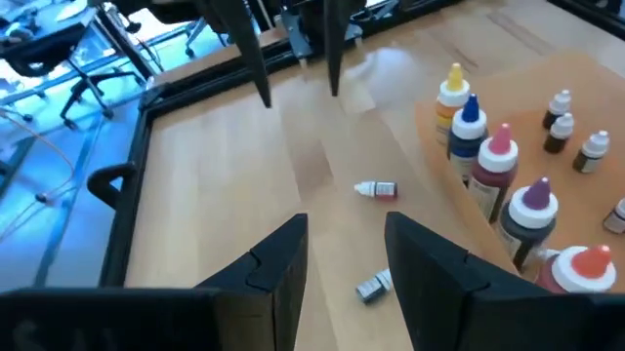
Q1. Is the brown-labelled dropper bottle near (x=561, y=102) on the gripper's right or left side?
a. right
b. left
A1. a

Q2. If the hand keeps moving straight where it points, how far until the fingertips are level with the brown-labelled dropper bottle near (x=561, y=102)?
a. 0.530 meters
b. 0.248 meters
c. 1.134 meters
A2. b

